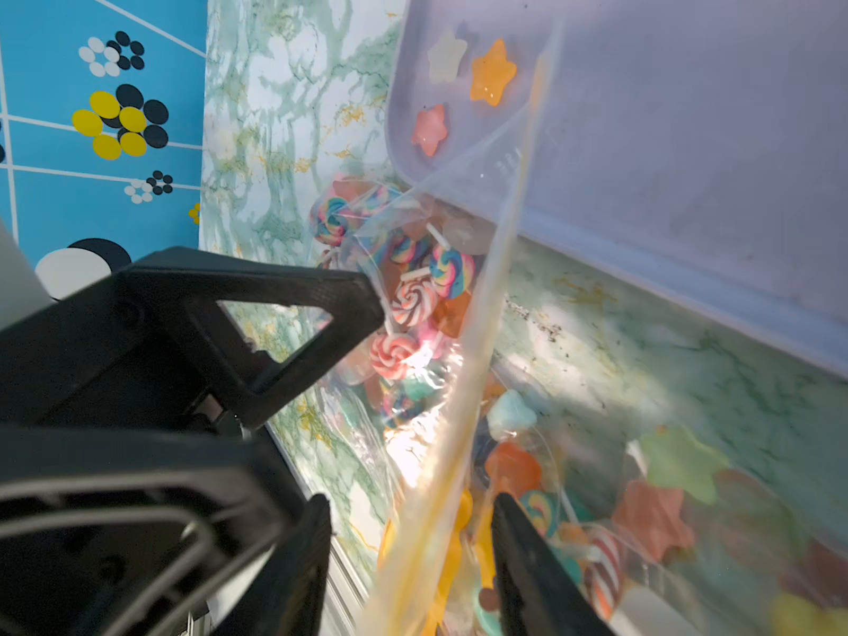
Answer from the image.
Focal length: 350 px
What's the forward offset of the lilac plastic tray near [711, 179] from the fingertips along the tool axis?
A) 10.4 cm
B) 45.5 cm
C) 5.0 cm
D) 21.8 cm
C
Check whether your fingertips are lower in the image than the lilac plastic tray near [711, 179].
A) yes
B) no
A
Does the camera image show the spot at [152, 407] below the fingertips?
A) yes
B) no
B
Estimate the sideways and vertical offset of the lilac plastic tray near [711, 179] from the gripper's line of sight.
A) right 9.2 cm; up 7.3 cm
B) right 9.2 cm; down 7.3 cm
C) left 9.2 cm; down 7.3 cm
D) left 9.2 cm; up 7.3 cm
A
